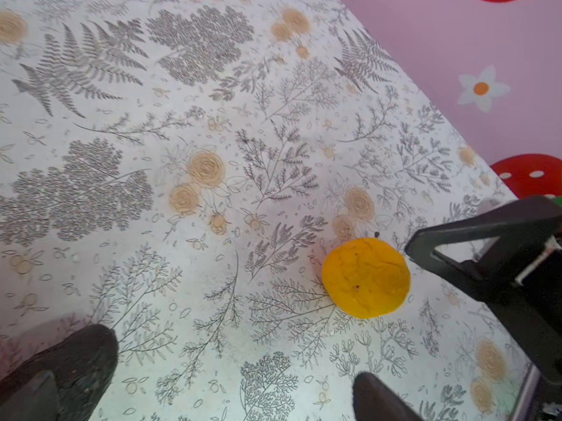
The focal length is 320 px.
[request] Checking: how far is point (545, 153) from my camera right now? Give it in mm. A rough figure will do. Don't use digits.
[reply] five hundred forty-one millimetres
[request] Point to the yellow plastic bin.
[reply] not in this picture
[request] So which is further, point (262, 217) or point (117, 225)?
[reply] point (262, 217)
